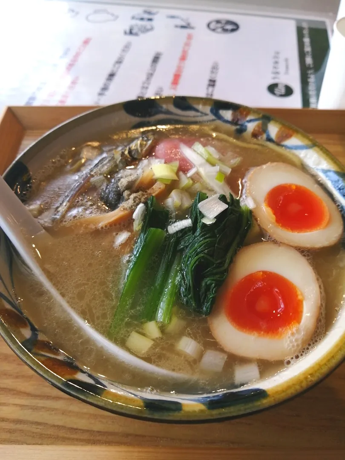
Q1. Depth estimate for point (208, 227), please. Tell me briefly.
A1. Looks like 19.7 centimeters.

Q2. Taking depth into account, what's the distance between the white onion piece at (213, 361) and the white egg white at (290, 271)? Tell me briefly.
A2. Estimated: 4.8 centimeters.

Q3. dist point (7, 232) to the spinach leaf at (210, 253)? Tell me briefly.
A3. Estimated: 8.7 centimeters.

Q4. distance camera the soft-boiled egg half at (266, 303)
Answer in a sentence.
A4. The depth is 18.2 centimeters.

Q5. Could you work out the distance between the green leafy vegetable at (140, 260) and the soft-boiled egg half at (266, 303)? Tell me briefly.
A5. Around 5.7 centimeters, point to point.

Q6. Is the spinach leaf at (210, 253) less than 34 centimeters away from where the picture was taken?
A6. yes

